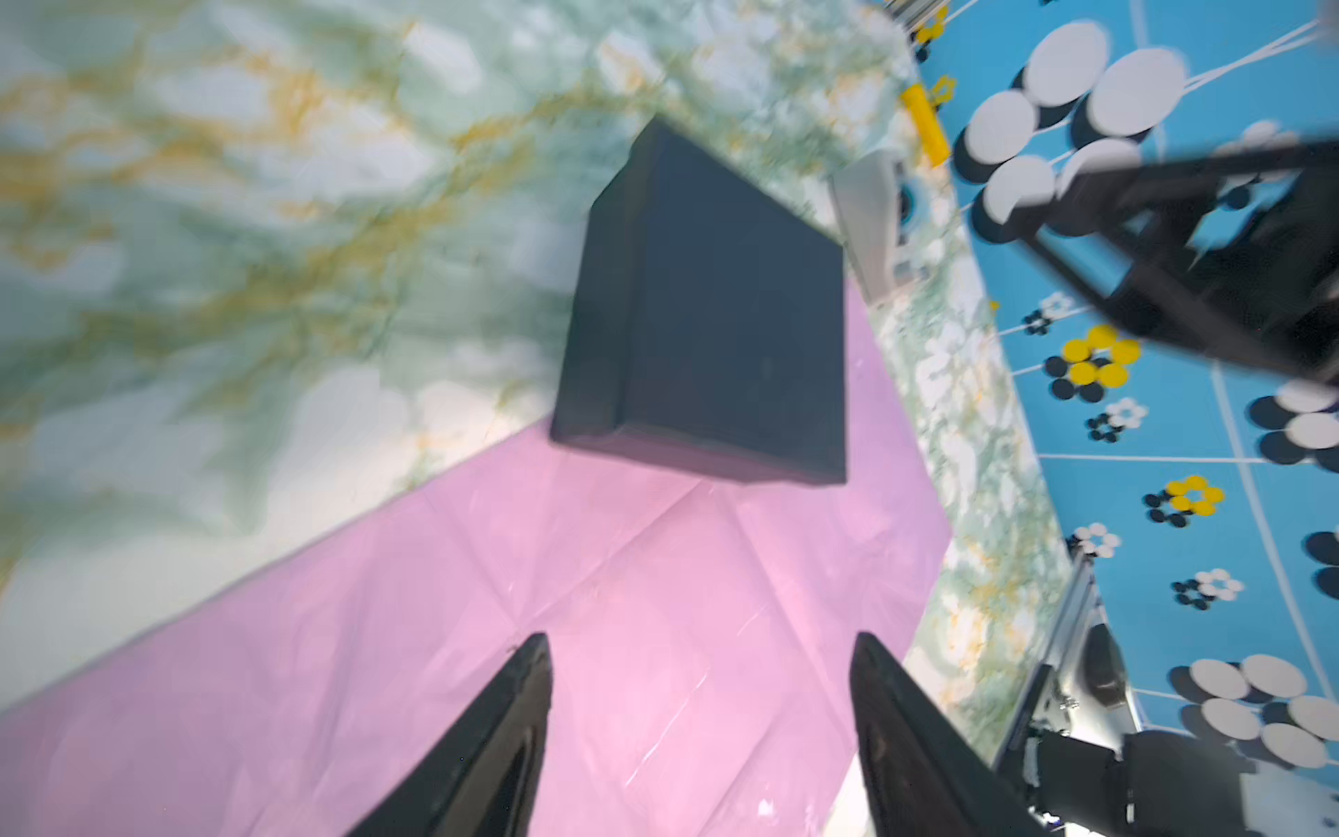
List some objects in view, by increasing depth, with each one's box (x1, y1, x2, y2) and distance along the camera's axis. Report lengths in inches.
black box: [551, 117, 846, 484], 7.9 in
pink cloth: [0, 293, 949, 837], 10.2 in
yellow object: [901, 84, 951, 166], 22.9 in

